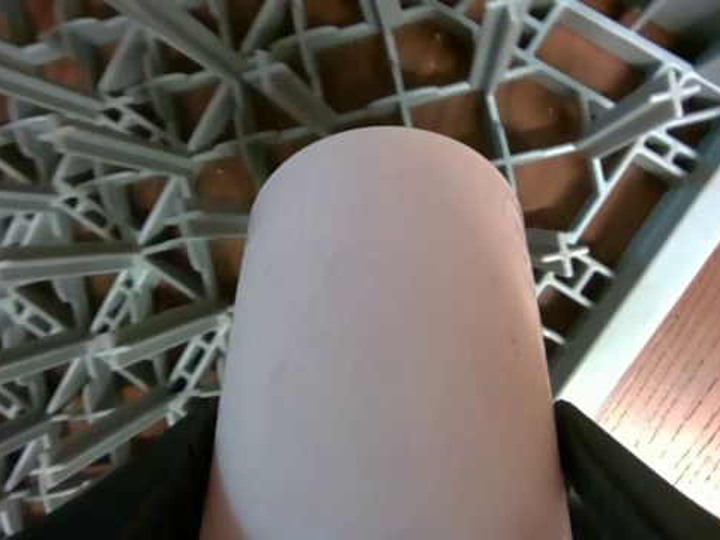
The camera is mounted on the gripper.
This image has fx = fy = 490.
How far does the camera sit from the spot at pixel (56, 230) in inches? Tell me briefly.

Roughly 9.9 inches from the viewpoint.

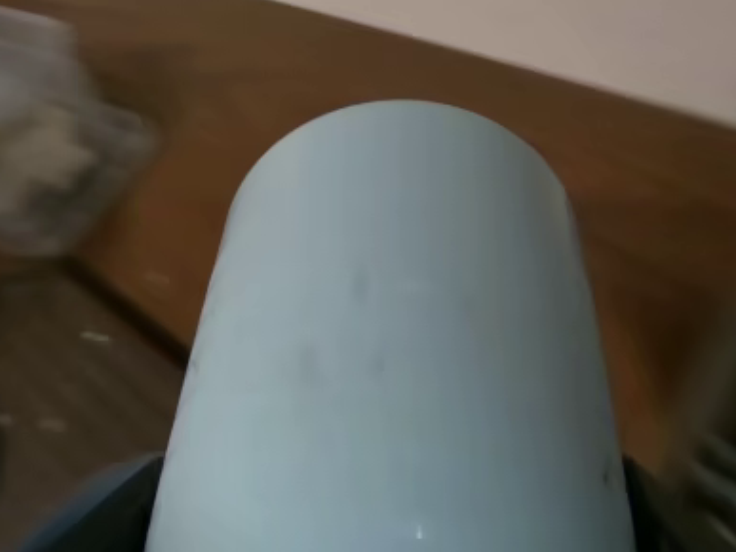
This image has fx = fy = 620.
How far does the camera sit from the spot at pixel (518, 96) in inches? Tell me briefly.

Roughly 17.1 inches from the viewpoint.

